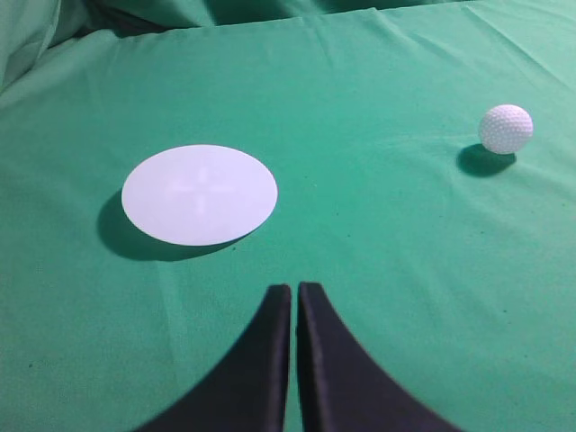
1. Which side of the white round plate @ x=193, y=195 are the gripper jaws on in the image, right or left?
right
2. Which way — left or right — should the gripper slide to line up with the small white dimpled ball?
right
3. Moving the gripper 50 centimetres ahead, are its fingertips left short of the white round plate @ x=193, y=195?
no
